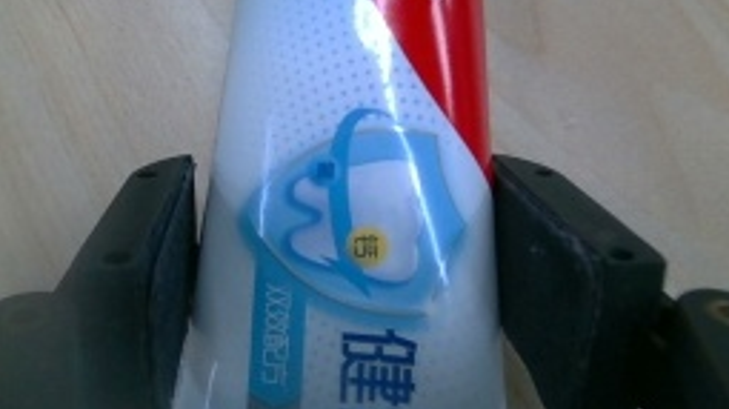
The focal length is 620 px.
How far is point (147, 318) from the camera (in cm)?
6.8
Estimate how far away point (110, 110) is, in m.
0.12
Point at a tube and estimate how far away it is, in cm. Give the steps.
Position in the image: (350, 110)
Endpoints: (212, 165), (490, 165)
Span in pixels = 490 − 212 = 278 px
Physical span ≈ 3.8 cm
Distance from the camera = focal length × physical span / span in pixels = 620 × 3.8 / 278 = 8.5 cm
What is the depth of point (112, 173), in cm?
12.1
